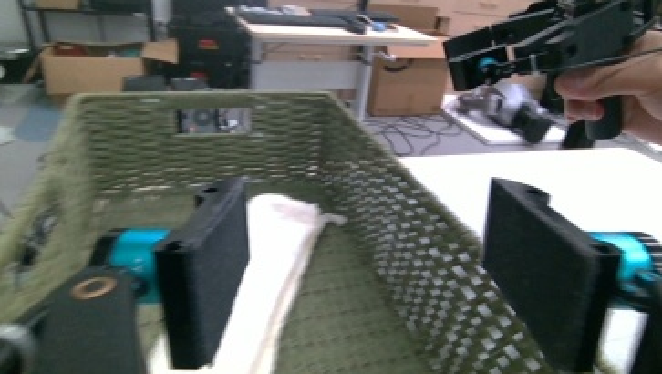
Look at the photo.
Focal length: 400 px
Input: which one is more distant the point at (442, 161) or the point at (2, 88)
Output: point at (2, 88)
Input: Is the point at (456, 114) or the point at (20, 185) the nearer one?
Output: point at (20, 185)
Input: How far do you reckon the point at (2, 88) is from the point at (394, 192) (millimeters)?
Output: 2989
Input: What distance is the point at (394, 192) from the camera at (millimeters)?
Output: 317
Input: Let me know the depth of the point at (312, 305). [millimeters]
Output: 326
Input: Work out how far the point at (515, 219) is from the camera's viewpoint. [millimeters]
Output: 92
Input: What's the length of the vector from the point at (456, 114) to the point at (312, 305) (millimeters)?
Output: 2616
Input: Q: distance between the point at (20, 185) and the point at (442, 161) (millimeters)?
Output: 1734
